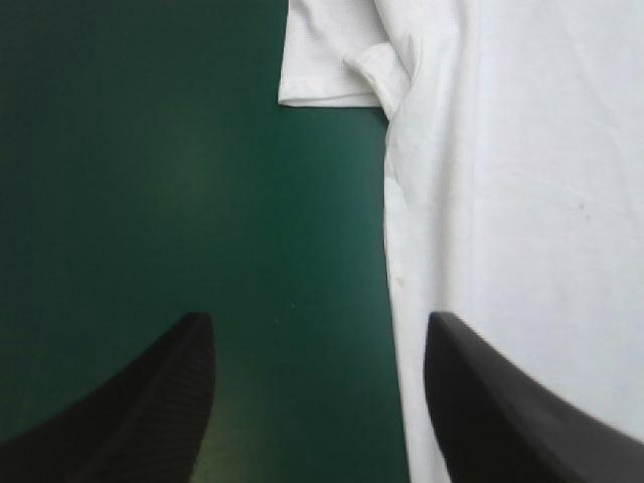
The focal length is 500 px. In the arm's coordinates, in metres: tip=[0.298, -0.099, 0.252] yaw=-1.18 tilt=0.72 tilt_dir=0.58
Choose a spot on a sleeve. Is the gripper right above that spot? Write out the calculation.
Sleeve: pixel (332, 60)
Where the gripper would land: (373, 371)
Error right in the picture: about -0.016 m
Error up in the picture: about 0.210 m
Picture right, in the arm's axes = (cos(yaw), sin(yaw)) = (cos(-1.18), sin(-1.18)) = (0.381, -0.925)
Picture up, in the arm's axes = (-sin(yaw), cos(yaw)) = (0.925, 0.381)
Move = error right * picture right + error up * picture up = -0.016 * (0.381, -0.925) + 0.210 * (0.925, 0.381) = (0.188, 0.095) m
Goal = tip + move = (0.298, -0.099) + (0.188, 0.095) = (0.486, -0.004) m
Distance to move = sqrt(0.188^2 + 0.095^2) = 0.211 m
Lined up (within 0.02 m)? 0.211 >= 0.02, so no
